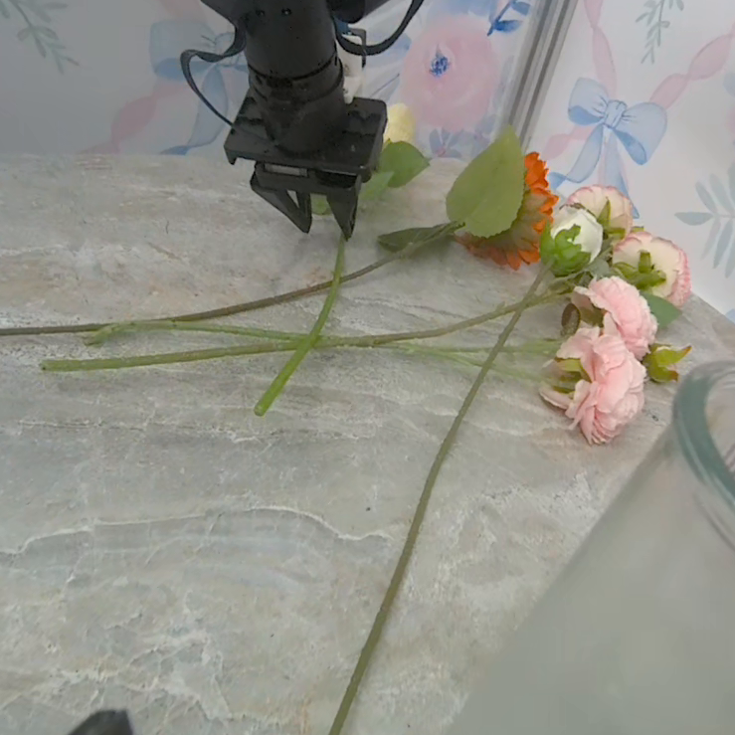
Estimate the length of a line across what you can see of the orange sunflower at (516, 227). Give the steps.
Real size ≈ 7.9 cm
Opposite edges: (489, 260), (549, 188)
Size in pixels = √((549 - 489)² + (260 - 188)²) = 94 px
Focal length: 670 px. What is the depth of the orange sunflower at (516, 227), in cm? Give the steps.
Distance = focal length × real size / size in pixels = 670 × 7.9 / 94 = 56.3 cm
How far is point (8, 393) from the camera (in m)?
0.34
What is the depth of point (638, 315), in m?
0.50
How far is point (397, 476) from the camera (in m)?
0.38
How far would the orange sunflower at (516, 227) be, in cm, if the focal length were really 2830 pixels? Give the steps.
Distance = focal length × real size / size in pixels = 2830 × 7.9 / 94 = 237.8 cm
